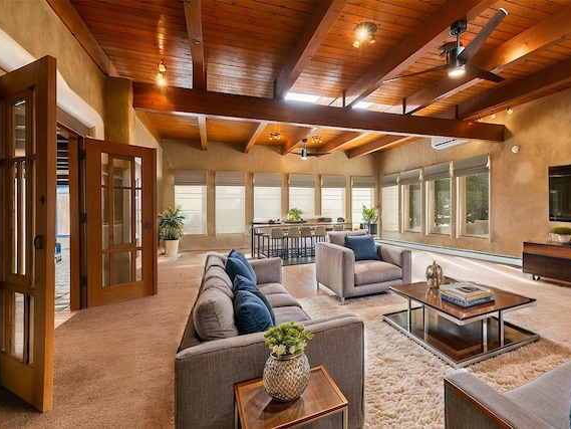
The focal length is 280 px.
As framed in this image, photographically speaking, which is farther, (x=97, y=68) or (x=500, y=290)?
(x=97, y=68)

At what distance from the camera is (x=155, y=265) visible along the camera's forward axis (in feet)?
13.3

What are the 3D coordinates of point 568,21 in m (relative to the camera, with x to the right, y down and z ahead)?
(3.03, -2.06, 2.89)

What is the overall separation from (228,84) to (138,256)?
122 inches

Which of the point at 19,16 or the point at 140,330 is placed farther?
the point at 140,330

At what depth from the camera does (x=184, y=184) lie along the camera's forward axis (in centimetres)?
842

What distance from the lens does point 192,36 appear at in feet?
9.81

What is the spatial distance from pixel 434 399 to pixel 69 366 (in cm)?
269

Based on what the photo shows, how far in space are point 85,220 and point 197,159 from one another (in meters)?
5.33

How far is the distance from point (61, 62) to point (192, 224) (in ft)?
19.8

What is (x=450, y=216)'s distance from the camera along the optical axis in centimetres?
745

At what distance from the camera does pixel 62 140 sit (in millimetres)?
5499

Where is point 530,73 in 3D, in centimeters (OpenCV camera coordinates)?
(398, -228, 440)

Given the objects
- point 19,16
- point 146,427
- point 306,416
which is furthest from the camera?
point 19,16

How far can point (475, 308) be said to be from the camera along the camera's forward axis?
2262 mm

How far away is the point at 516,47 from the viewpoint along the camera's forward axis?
135 inches

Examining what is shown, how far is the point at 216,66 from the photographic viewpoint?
4.16 meters

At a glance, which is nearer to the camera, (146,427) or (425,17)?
(146,427)

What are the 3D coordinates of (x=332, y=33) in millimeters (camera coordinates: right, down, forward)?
(573, -2168, 3351)

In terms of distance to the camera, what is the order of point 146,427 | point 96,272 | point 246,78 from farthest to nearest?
1. point 246,78
2. point 96,272
3. point 146,427

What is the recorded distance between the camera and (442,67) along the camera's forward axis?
2825 mm

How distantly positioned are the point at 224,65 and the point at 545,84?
16.2 ft

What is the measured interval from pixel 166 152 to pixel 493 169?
8.46m
